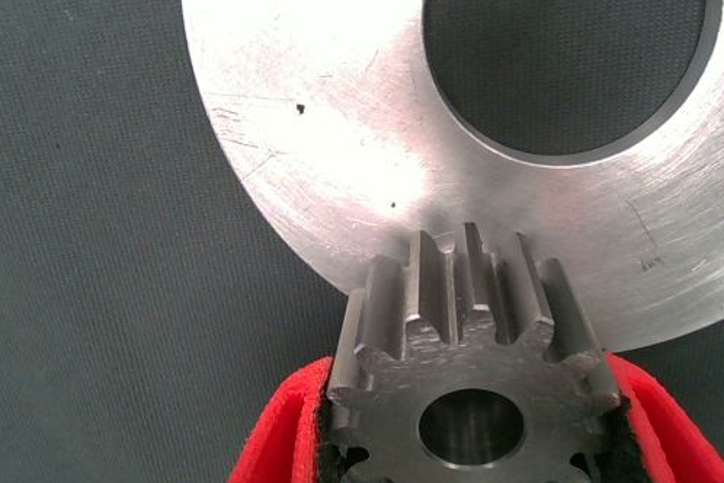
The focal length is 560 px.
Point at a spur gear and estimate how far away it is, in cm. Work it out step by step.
Pixel: (471, 383)
Opposite edges: (339, 345), (606, 410)
Apparent size = √((606 - 339)² + (410 - 345)²) = 275 px
Actual size ≈ 3.9 cm
Depth = focal length · actual size / apparent size = 560 · 3.9 / 275 = 7.9 cm
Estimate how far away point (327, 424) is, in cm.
7.9
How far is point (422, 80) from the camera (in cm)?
10.1
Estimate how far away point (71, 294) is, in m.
0.132
